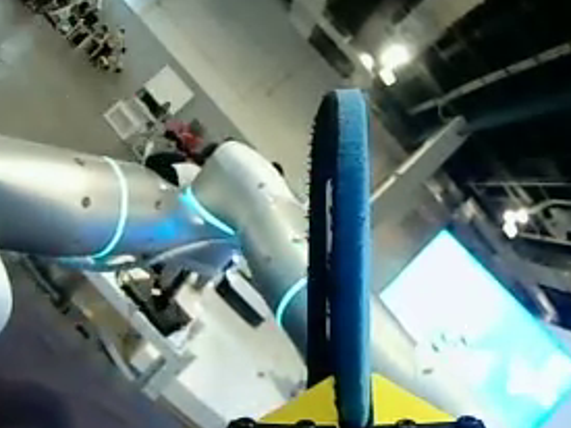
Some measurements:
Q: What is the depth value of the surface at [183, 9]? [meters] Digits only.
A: 7.75
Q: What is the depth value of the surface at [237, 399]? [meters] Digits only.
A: 3.00
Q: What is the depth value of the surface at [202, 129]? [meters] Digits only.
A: 7.27
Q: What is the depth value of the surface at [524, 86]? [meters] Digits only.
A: 4.76
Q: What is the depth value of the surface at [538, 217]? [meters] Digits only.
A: 6.10
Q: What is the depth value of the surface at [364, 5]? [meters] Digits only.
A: 6.45
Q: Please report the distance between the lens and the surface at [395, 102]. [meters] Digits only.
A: 7.67
